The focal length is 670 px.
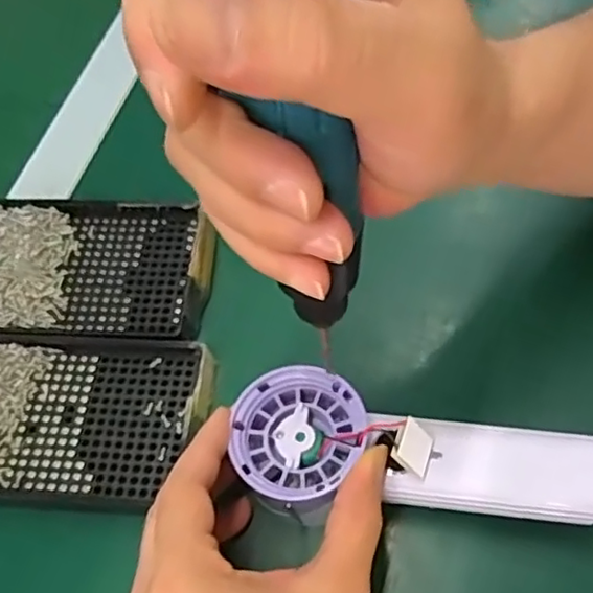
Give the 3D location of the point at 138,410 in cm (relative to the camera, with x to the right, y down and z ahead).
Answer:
(-8.2, 6.3, 36.0)

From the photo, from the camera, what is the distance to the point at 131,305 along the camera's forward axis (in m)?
0.396

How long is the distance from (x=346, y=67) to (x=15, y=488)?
0.958ft

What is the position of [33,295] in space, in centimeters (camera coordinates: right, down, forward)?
(-14.7, 0.3, 39.9)

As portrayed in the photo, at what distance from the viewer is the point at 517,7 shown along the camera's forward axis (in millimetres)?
495

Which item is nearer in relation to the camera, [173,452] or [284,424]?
[284,424]

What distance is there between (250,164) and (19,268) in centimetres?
27.6

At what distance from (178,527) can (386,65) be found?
18.2 centimetres

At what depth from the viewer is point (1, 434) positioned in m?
0.360

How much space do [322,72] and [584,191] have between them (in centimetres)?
20.7

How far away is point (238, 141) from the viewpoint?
17.3cm

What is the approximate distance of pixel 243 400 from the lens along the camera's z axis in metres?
0.308

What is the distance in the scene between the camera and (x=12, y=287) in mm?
401

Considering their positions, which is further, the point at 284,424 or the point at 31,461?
the point at 31,461

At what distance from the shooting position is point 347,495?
270 millimetres

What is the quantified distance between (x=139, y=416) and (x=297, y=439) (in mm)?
99

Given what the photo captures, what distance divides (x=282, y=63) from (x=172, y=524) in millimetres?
179

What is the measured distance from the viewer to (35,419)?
0.365m

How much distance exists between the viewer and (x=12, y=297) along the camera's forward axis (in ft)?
1.304

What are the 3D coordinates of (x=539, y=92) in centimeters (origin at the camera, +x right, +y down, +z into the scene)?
(7.9, -6.4, 21.7)
